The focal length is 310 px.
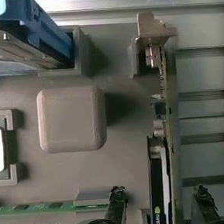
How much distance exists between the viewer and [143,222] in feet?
0.845

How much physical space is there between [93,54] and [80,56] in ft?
0.132

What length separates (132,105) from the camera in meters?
0.276

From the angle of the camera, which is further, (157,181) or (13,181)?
(13,181)

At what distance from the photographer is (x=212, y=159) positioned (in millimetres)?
276

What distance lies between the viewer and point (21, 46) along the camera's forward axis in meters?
0.157

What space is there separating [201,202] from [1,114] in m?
0.198

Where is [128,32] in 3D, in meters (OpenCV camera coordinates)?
(0.015, -0.071, 0.273)

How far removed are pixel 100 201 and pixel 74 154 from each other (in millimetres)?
49

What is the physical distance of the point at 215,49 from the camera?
0.892ft

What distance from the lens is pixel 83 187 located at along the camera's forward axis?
281mm

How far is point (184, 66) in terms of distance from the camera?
0.276 metres

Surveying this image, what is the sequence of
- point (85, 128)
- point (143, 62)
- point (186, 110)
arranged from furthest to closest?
point (186, 110) → point (143, 62) → point (85, 128)

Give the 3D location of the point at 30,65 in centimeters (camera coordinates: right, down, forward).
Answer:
(-5.6, -3.3, 22.1)

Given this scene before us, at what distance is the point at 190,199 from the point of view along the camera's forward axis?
0.916 ft

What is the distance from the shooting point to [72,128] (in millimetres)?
137

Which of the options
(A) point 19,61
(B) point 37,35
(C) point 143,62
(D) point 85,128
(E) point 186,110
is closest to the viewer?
(D) point 85,128

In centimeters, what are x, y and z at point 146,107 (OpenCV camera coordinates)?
(3.1, -0.4, 27.5)

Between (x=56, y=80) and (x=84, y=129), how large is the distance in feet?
0.484

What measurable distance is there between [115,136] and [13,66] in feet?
0.349

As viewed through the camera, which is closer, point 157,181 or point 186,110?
point 157,181

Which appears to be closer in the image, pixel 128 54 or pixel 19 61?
pixel 19 61

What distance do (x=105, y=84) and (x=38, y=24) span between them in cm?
12.7
